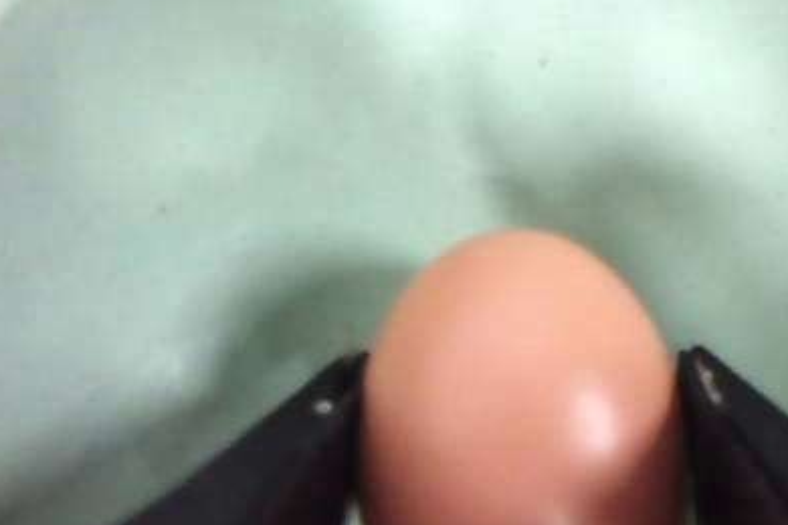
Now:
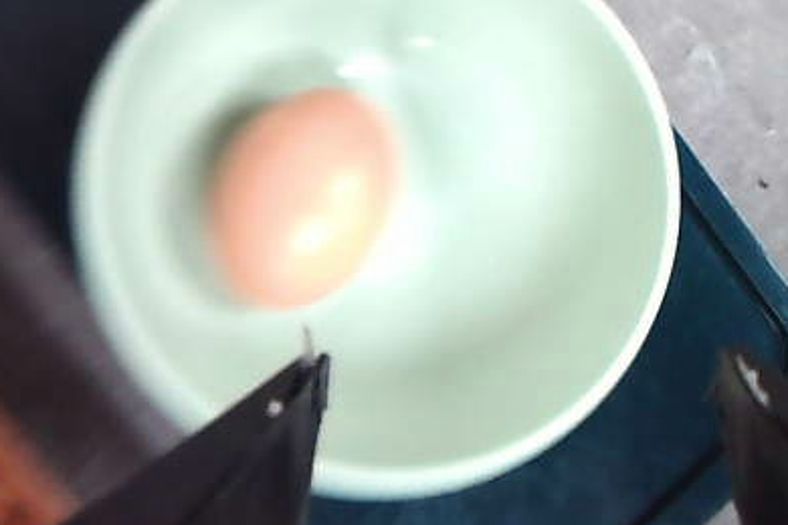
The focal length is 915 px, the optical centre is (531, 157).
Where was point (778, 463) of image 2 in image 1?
on the gripper
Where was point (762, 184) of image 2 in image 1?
out of view
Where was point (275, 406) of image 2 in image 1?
on the gripper
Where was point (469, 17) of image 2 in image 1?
[627, 30]
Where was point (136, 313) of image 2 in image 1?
out of view
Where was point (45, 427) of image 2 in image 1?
out of view
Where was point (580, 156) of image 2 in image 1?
out of view
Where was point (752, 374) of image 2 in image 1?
on the gripper
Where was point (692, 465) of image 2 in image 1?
out of view
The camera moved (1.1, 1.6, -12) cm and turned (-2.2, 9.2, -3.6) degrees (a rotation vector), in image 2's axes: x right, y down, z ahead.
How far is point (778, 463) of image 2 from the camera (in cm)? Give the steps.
In image 1: it moves with the camera, so can't triangulate
Estimated depth: about 10.2 cm
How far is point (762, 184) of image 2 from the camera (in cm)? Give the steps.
In image 1: out of view, so can't triangulate
Estimated depth: about 30.6 cm
